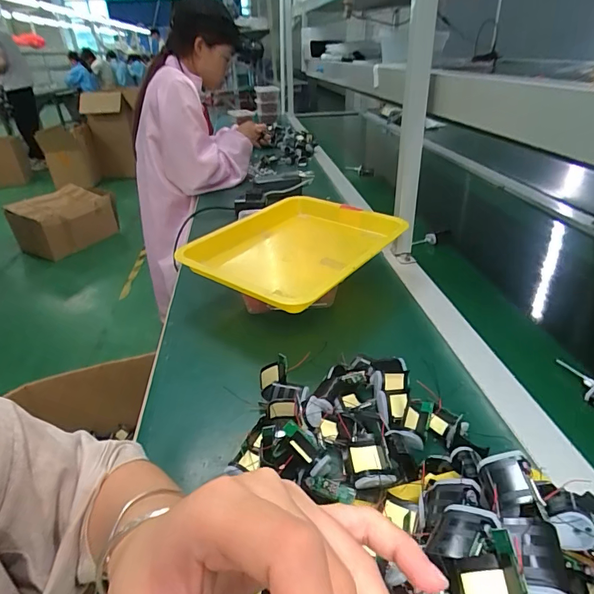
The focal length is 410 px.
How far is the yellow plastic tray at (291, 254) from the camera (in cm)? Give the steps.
Edge pixels: (175, 258), (407, 224)
True size ≈ 39.2 cm
Apparent size = √((407 - 175)² + (258 - 224)²) = 234 px
Distance = focal length × true size / apparent size = 410 × 39.2 / 234 = 68.7 cm
